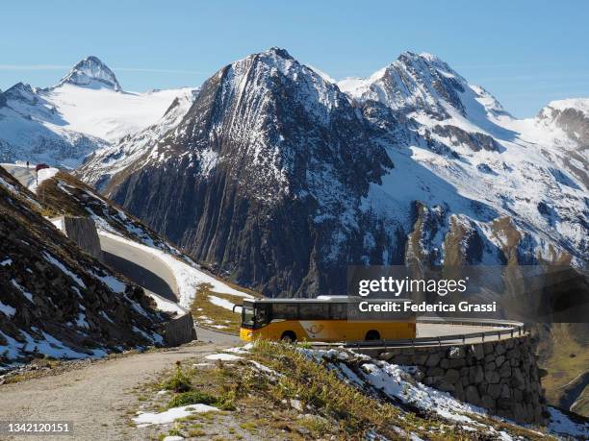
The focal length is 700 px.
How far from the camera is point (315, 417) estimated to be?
1889 centimetres

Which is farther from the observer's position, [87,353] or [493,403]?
[493,403]

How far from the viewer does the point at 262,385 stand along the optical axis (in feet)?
69.5

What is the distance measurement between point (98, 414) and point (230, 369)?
5.94 m

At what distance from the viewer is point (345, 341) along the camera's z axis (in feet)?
138

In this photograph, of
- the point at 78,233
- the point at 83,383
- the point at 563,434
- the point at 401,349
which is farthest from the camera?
the point at 78,233

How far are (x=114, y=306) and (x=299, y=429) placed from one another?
25464 mm

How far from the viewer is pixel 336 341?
4272 centimetres

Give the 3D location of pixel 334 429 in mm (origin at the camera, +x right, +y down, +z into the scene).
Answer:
(1050, 5515, 18438)

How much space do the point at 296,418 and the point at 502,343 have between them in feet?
84.9

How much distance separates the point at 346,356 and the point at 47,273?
16738mm

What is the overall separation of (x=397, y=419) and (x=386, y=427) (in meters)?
2.66

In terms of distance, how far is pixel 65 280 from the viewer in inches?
1487

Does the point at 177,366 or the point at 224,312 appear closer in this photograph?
the point at 177,366

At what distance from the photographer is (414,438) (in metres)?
22.1

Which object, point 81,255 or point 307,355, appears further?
point 81,255

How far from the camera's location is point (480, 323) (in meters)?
54.5

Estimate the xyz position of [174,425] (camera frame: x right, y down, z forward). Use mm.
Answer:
(-2864, 4900, 16766)

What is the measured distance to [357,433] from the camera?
62.3ft

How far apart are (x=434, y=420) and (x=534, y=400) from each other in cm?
1993

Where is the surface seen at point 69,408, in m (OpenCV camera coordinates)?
(-5.81, 4.88, 18.14)

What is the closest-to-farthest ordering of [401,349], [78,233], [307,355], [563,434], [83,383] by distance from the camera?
[83,383], [307,355], [401,349], [563,434], [78,233]

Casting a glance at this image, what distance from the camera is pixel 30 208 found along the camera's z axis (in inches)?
2247
